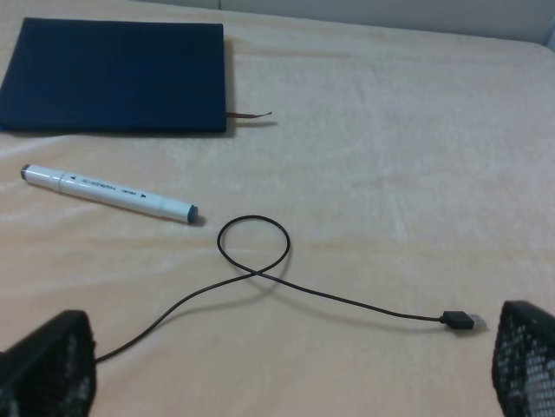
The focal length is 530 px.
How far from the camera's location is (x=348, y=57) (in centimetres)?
60.9

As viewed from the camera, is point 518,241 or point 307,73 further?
point 307,73

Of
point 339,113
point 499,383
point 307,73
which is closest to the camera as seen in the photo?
point 499,383

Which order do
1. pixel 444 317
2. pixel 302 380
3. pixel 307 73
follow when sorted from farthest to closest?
pixel 307 73 > pixel 444 317 > pixel 302 380

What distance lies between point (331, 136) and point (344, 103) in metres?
0.055

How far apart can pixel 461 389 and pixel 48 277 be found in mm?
308

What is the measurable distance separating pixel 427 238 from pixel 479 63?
281mm

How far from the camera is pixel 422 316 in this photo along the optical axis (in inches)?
15.81

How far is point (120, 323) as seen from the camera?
37.7 centimetres

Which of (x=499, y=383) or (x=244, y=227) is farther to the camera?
(x=244, y=227)

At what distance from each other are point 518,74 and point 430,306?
349 mm

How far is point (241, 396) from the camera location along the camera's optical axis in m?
0.352

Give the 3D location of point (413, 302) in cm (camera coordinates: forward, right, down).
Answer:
(40.9, 10.3, 7.2)

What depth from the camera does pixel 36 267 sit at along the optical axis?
401 millimetres

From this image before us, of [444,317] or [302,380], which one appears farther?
[444,317]

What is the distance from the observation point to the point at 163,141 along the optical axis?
1.633 feet

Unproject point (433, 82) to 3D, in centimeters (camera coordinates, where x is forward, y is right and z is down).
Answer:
(59.1, 17.1, -14.0)

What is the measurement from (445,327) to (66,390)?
0.344 m

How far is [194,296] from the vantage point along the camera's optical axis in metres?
0.396

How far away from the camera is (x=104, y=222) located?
1.416 feet

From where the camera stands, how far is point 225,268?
1.359ft

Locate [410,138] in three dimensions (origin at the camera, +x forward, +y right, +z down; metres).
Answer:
(0.530, 0.131, -0.070)

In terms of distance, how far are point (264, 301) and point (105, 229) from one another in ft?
0.467
